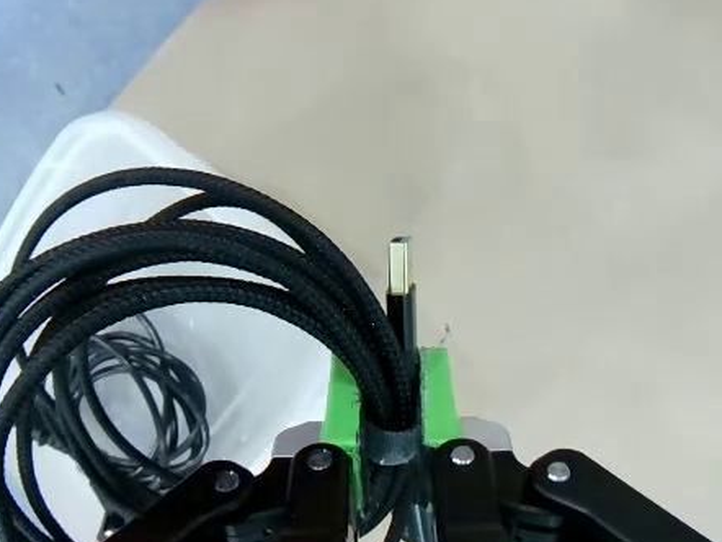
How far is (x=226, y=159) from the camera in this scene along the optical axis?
393 mm

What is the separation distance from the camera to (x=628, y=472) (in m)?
0.375

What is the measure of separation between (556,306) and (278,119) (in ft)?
0.720

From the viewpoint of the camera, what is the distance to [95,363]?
1.287 feet

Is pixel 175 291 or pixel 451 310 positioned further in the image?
pixel 451 310

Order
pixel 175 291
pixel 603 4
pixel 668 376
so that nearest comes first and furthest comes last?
pixel 175 291
pixel 603 4
pixel 668 376

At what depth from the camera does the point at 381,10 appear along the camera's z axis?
14.14 inches

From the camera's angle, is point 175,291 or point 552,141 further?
point 552,141

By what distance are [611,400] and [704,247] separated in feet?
0.395

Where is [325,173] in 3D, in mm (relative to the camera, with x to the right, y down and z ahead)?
(-23, -63, 382)

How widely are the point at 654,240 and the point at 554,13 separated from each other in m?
0.160

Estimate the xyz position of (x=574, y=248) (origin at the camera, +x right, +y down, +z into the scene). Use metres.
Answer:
(0.135, -0.013, 0.360)

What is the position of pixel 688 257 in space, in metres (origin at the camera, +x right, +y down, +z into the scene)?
(0.213, -0.007, 0.346)

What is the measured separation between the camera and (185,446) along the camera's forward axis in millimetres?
390

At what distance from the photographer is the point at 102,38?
1.359m

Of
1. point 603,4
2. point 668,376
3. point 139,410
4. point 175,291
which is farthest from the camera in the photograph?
point 139,410

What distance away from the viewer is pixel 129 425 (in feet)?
1.410

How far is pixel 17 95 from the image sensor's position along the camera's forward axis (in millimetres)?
1438

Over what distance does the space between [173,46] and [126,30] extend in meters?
1.150

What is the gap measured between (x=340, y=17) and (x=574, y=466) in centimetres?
33.6

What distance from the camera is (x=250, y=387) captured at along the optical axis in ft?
1.342

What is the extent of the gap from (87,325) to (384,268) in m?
0.271

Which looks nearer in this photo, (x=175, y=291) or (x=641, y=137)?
(x=175, y=291)
